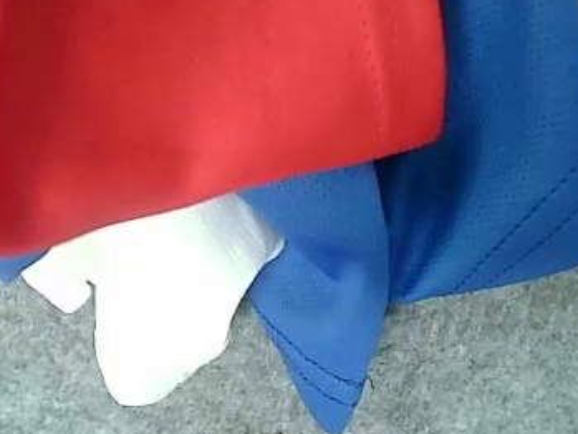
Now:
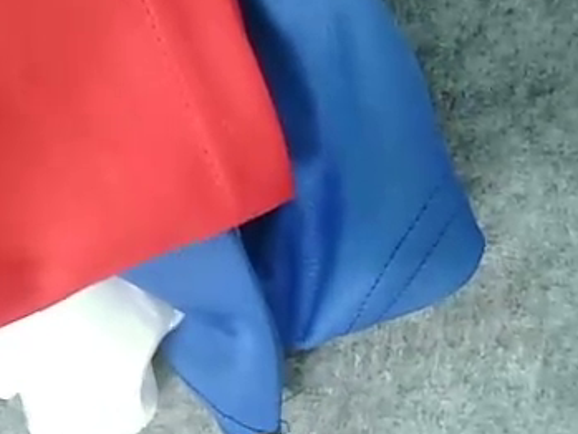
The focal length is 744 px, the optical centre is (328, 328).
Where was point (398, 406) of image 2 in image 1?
[466, 382]
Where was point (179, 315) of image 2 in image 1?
[280, 246]
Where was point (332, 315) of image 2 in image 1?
[439, 273]
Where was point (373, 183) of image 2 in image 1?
[518, 139]
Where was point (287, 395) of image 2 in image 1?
hidden
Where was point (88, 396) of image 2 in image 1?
[174, 319]
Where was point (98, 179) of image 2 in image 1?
[265, 79]
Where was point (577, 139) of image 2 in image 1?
out of view
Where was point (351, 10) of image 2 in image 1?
out of view
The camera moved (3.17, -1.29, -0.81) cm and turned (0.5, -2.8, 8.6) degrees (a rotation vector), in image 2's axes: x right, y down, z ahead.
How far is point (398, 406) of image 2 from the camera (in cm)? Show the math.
Same point in image 1: (466, 382)
Lens distortion: small
With the camera's turn undone = (466, 382) rotated by (-0.5, 2.8, -8.6) degrees = (511, 365)
Parallax in x = 511 - 398 = 113 px
Pixels from centre = 511 - 328 = 183 px
Depth = (focal length * move right - pixels from centre * move ahead) / parallax = (744 * 3.17 - 183 * (-0.81)) / 113 = (2358.48 - (-148.23)) / 113 = 2506.71 / 113 = 22.2 cm
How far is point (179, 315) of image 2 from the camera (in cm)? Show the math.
Same point in image 1: (280, 246)
Lens distortion: small
With the camera's turn undone = (280, 246) rotated by (-0.5, 2.8, -8.6) degrees = (305, 258)
Parallax in x = 305 - 179 = 126 px
Pixels from centre = 305 - 328 = -23 px
Depth = (focal length * move right - pixels from centre * move ahead) / parallax = (744 * 3.17 - (-23) * (-0.81)) / 126 = (2358.48 - 18.63) / 126 = 2339.85 / 126 = 18.6 cm
